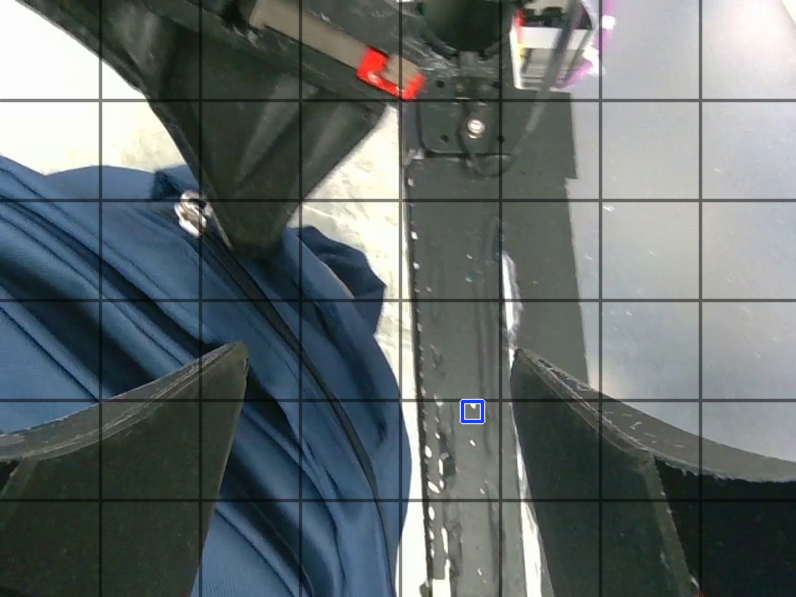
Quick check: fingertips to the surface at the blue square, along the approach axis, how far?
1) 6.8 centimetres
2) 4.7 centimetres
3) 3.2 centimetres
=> 1)
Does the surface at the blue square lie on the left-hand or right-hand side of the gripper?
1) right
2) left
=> 1)
